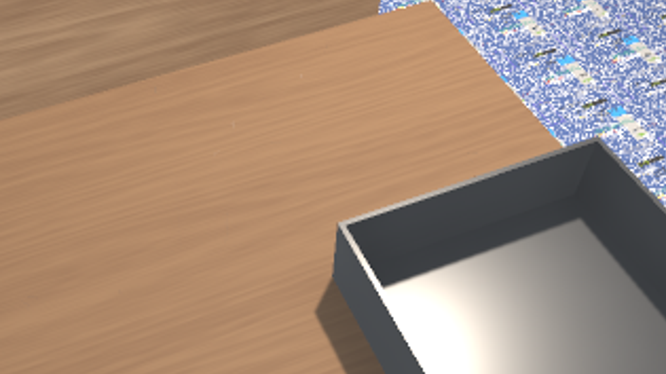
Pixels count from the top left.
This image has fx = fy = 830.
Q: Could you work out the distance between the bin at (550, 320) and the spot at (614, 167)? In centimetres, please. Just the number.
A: 9.3
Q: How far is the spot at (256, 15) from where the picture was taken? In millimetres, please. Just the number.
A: 710
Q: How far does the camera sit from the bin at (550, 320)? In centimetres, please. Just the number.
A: 47.8
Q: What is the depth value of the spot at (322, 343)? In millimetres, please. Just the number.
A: 462
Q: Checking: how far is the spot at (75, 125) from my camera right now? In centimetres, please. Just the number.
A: 55.1
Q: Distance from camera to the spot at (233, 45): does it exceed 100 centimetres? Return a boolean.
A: false
